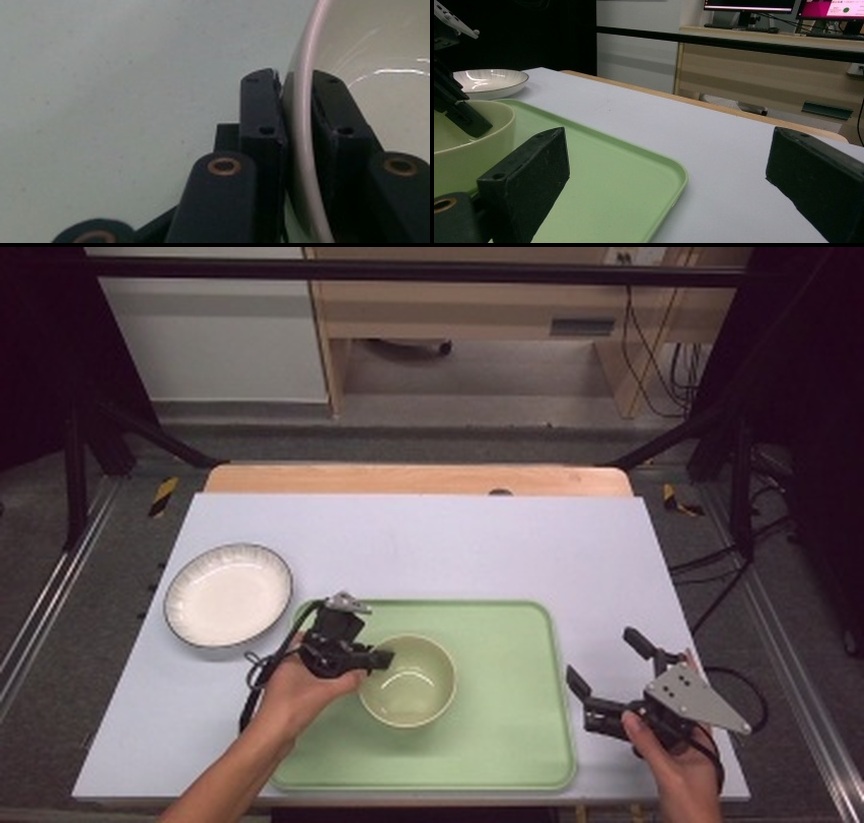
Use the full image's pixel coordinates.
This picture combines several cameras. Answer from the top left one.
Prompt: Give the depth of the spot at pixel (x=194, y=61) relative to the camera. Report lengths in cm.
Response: 13.7 centimeters.

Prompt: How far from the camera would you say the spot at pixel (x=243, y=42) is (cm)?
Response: I'd estimate 14.3 centimeters.

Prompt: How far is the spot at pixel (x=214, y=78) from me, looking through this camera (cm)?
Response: 13.7 centimeters, roughly.

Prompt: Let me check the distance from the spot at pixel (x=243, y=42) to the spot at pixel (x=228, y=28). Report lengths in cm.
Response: Estimated: 0.8 centimeters.

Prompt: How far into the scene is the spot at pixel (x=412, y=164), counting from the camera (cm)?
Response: The spot at pixel (x=412, y=164) sits about 6.8 centimeters away.

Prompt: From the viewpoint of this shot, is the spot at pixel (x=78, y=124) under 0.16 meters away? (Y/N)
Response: Y.

